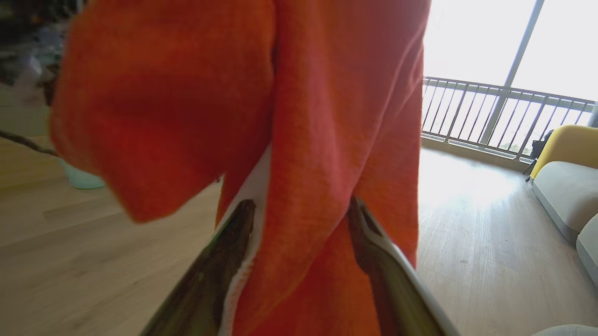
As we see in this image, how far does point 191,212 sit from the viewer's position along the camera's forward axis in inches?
40.62

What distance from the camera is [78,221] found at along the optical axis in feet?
2.925

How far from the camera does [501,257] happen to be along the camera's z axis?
1.022 metres

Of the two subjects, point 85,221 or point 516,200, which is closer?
point 85,221

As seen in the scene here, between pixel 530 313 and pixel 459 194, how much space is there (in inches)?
40.57

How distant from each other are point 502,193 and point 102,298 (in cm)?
247.1

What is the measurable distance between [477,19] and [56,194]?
4097mm

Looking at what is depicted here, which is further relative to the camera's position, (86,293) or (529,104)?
(529,104)

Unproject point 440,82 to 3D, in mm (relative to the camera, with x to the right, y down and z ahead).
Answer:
(1906, -1140, 3075)

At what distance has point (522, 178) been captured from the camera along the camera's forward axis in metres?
2.295

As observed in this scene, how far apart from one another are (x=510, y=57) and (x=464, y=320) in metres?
3.238

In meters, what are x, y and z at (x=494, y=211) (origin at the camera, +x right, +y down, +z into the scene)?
(1.267, 0.286, 1.462)

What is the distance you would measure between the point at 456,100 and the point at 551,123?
1.002 meters

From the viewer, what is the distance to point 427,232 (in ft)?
3.727

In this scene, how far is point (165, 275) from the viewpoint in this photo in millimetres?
716

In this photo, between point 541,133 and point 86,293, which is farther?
point 541,133

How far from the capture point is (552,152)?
6.206ft

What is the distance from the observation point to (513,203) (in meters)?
1.643

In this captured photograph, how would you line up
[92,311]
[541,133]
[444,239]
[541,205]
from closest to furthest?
1. [92,311]
2. [444,239]
3. [541,205]
4. [541,133]

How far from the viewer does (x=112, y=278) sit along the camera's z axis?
0.678m

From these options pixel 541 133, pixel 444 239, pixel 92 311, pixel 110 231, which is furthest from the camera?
pixel 541 133

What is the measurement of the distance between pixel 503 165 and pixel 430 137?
868mm

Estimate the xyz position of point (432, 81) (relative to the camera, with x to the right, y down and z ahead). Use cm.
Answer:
(183.1, -116.3, 312.3)
